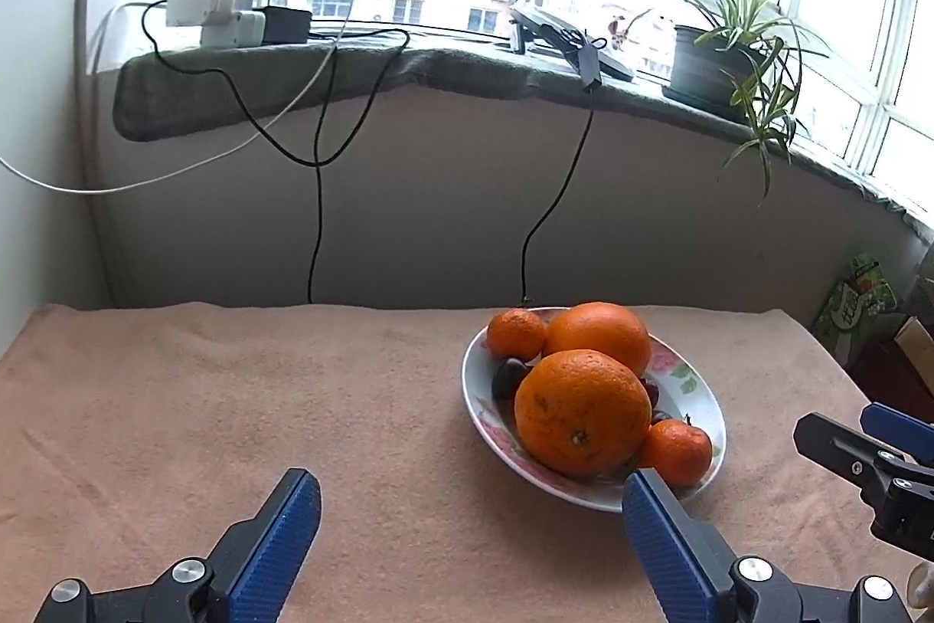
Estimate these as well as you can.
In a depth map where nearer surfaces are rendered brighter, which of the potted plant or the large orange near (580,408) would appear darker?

the potted plant

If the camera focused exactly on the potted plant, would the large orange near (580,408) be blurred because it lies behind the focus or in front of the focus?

in front of the focus

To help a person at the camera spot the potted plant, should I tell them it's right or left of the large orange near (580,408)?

right

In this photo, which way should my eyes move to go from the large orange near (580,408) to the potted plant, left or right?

right

